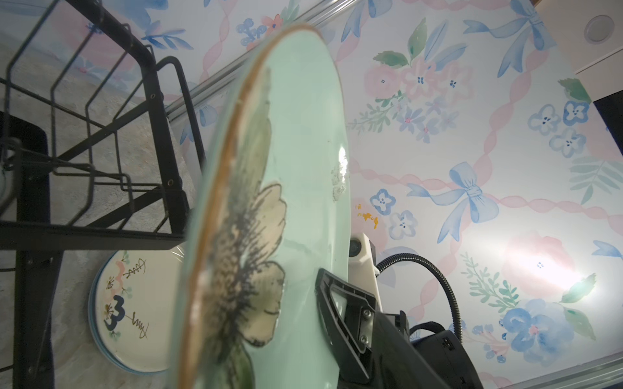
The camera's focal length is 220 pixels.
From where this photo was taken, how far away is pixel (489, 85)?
about 0.524 metres
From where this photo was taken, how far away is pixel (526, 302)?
about 0.519 metres
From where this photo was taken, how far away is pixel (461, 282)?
about 0.540 metres
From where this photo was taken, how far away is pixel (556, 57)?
about 0.494 metres
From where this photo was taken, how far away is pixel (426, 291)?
about 0.553 metres
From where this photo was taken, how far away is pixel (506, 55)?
about 0.516 metres
